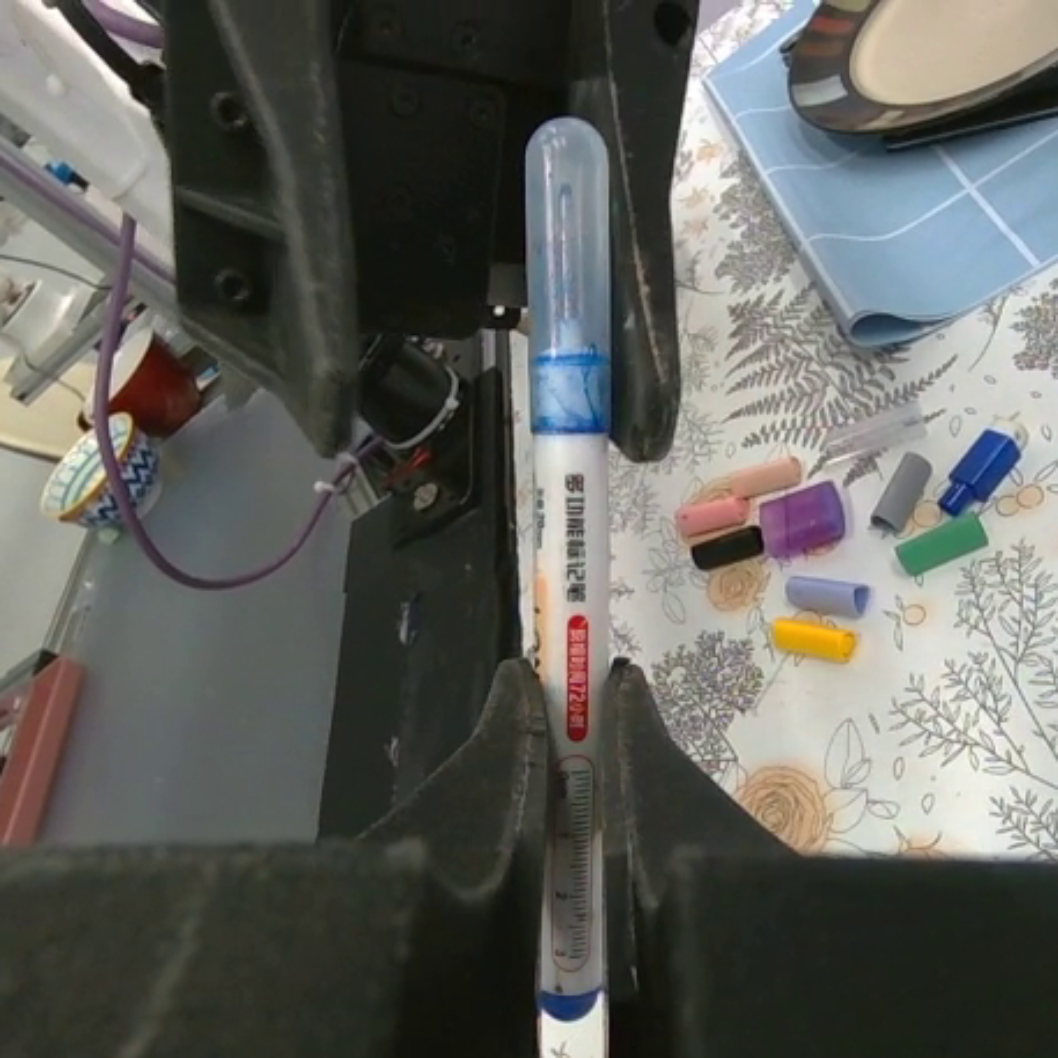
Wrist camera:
Give me the direct distance from the purple cap at pixel (799, 522) to the white pen at pixel (568, 202). Use cm. Roughly is fine. Just the number.
Answer: 26
In this picture, how far from the camera is the purple cap at pixel (799, 522)? Use cm. Roughly is fine. Just the number.
Answer: 36
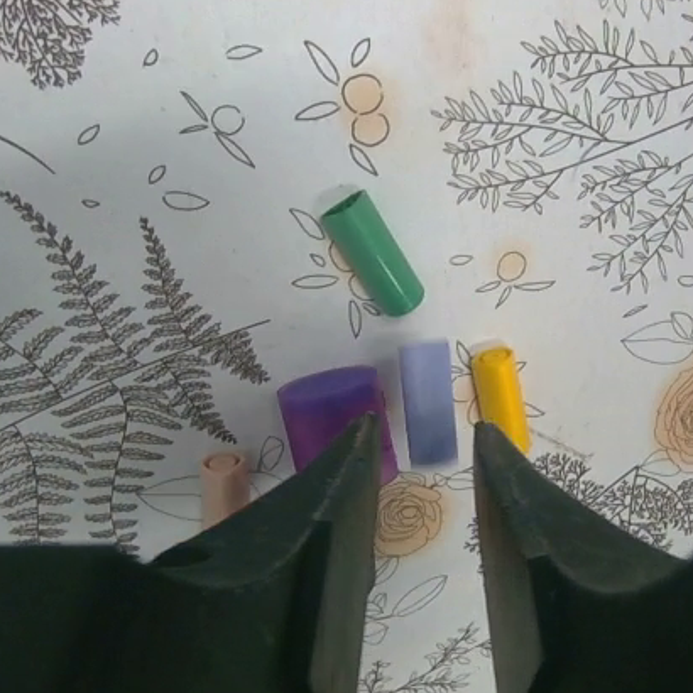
Give me the direct distance from the yellow cap at pixel (496, 371) to the purple cap at pixel (321, 401). Use cm. Roughly is fine. Just the number.
Answer: 5
In this picture, how far from the camera is the yellow cap at pixel (496, 371)? Use cm. Roughly is fine. Just the number.
Answer: 18
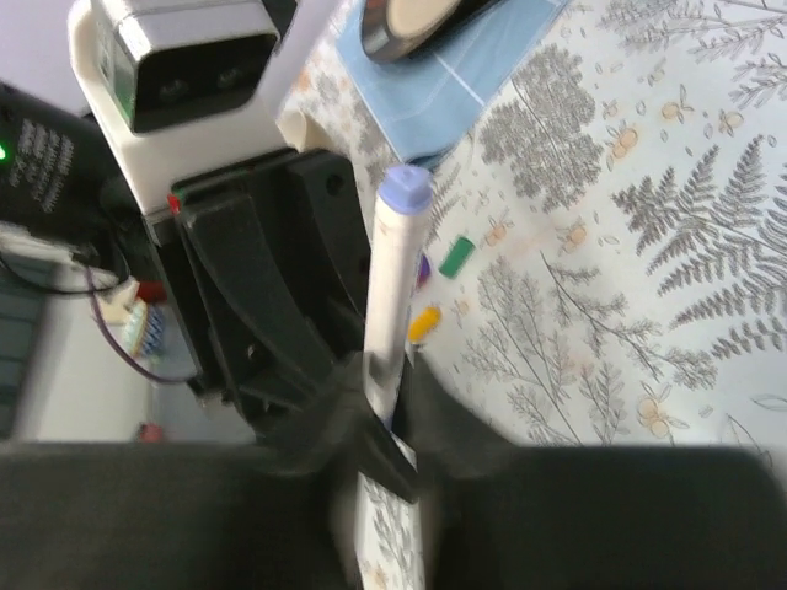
In this picture, how far from the camera is the purple cap at pixel (406, 189)? Use cm. Roughly is fine. Just the number.
Answer: 11
